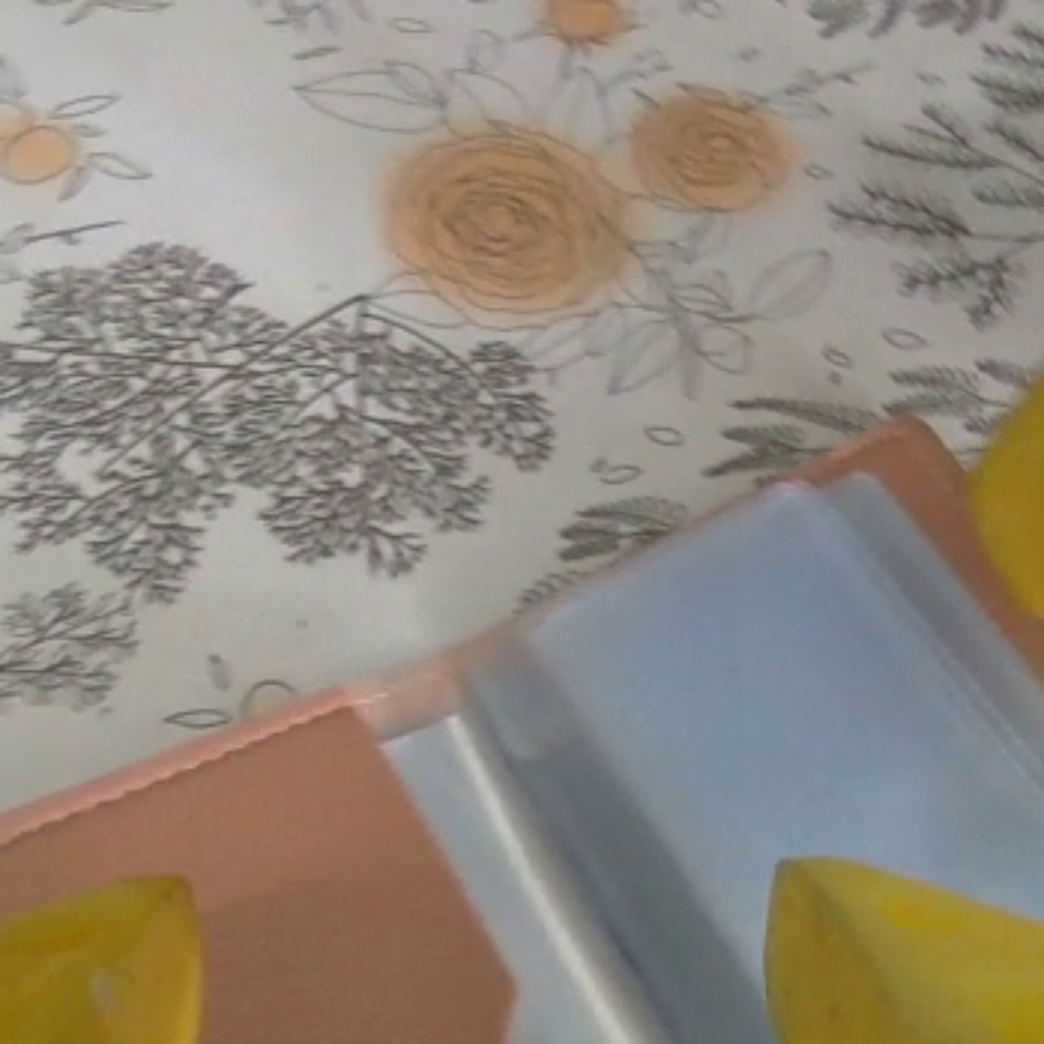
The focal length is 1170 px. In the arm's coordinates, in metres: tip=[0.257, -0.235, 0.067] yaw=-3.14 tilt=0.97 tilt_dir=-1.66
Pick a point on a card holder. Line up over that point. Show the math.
Card holder: pixel (815, 677)
Going straight down, the gripper lands at: (437, 982)
Error right in the picture ≈ 0.054 m
Error up in the picture ≈ 0.042 m
Picture right, in the arm's axes = (cos(yaw), sin(yaw)) = (cos(-3.14), sin(-3.14)) = (-1.000, -0.002)
Picture up, in the arm's axes = (-sin(yaw), cos(yaw)) = (0.002, -1.000)
Move = error right * picture right + error up * picture up = 0.054 * (-1.000, -0.002) + 0.042 * (0.002, -1.000) = (-0.054, -0.042) m
Goal = tip + move = (0.257, -0.235) + (-0.054, -0.042) = (0.203, -0.277) m
Length of the move = sqrt((-0.054)^2 + (-0.042)^2) = 0.068 m
Lined up to begin with (within 0.02 m)? 0.068 >= 0.02, so no
